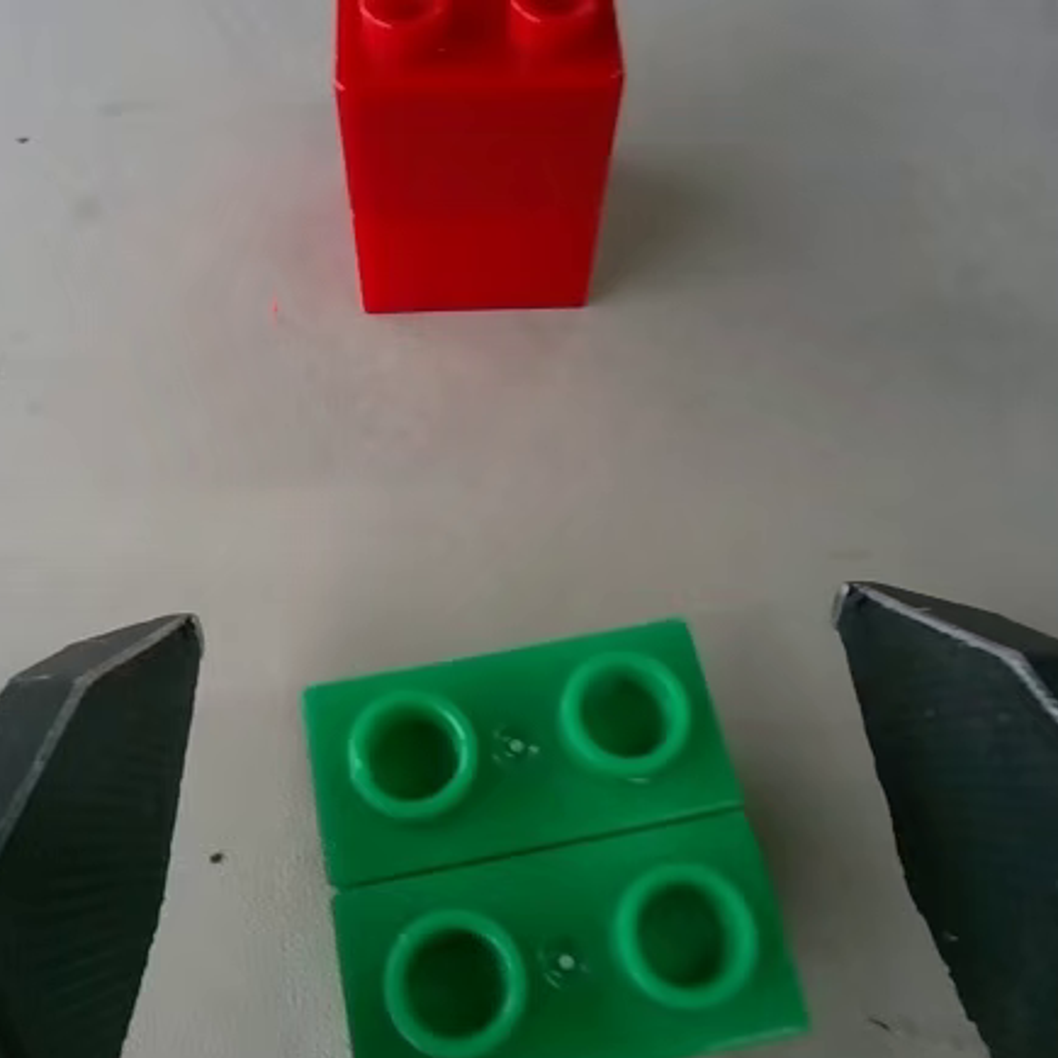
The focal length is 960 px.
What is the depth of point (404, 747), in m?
0.09
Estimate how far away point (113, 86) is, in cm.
14.9
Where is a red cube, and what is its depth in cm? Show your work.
Location: (480, 152)
Opposite edges: (344, 156), (611, 156)
Size in pixels = 611 - 344 = 267 px
Actual size ≈ 3.1 cm
Depth = focal length * actual size / size in pixels = 960 * 3.1 / 267 = 11.1 cm
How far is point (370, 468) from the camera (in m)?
0.12
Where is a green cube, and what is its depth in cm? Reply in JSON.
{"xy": [553, 862], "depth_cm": 8.5}
